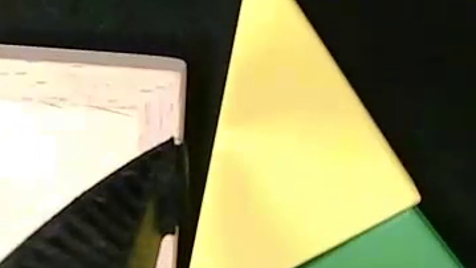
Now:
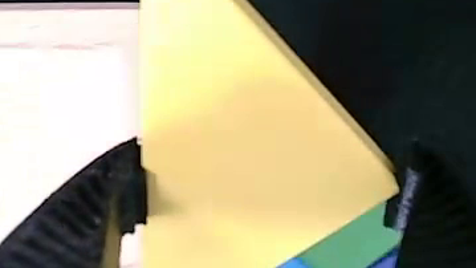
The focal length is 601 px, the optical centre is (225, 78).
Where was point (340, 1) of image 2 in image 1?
[354, 43]
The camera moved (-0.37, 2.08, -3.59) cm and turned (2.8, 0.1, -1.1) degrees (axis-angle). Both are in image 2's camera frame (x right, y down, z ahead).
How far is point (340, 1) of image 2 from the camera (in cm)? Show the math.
Match in image 1: (354, 43)
Lens distortion: small
With the camera's turn undone = (354, 43) rotated by (-2.8, -0.1, 1.1) degrees = (353, 75)
Parallax in y = 75 - 1 = 74 px
Pixels from centre = 75 - 78 = -3 px
Depth = (focal length × move down - pixels from centre × move ahead) / parallax = (601 × 2.08 - (-3) × (-3.59)) / 74 = (1250.08 - 10.77) / 74 = 1239.31 / 74 = 16.7 cm
